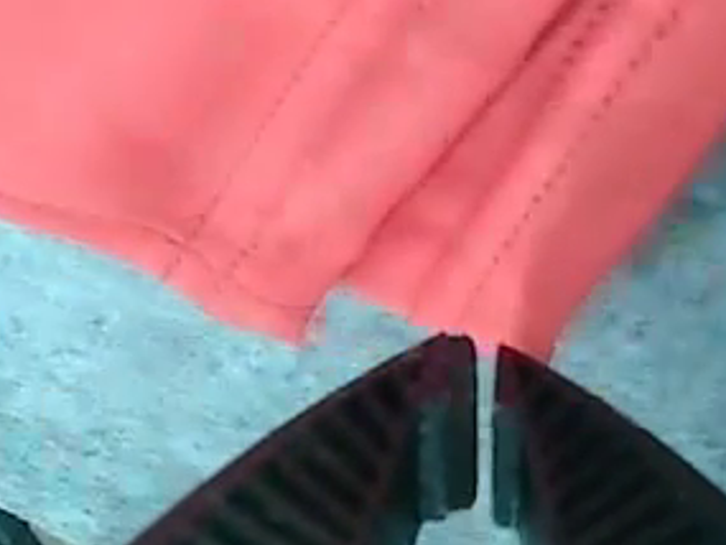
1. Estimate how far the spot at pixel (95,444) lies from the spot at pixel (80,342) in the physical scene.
My estimate is 2.9 centimetres.
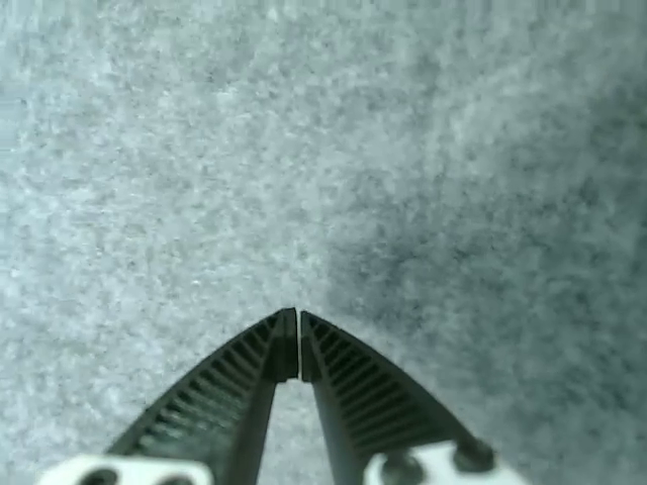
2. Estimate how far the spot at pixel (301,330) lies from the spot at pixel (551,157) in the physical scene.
My estimate is 7.6 centimetres.
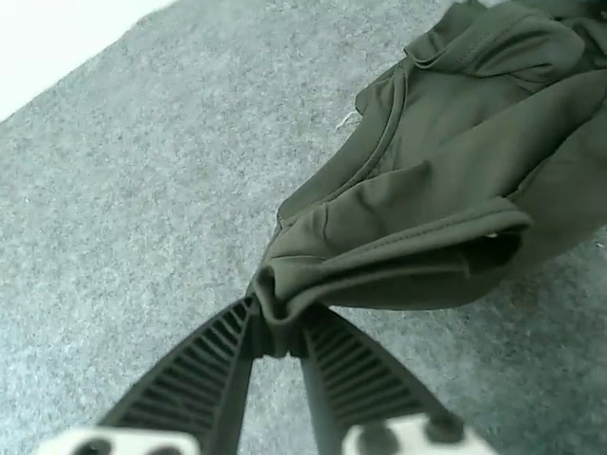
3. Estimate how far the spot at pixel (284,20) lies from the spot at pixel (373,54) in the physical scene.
My estimate is 9.8 centimetres.
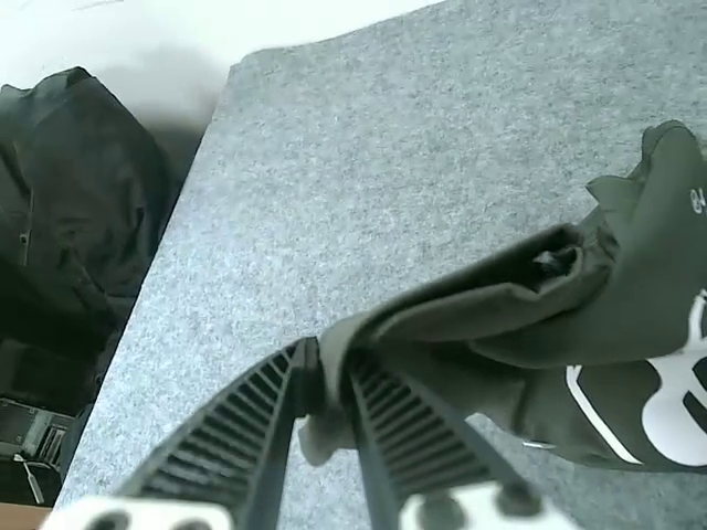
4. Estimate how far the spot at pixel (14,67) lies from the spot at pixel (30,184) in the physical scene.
My estimate is 29.3 centimetres.
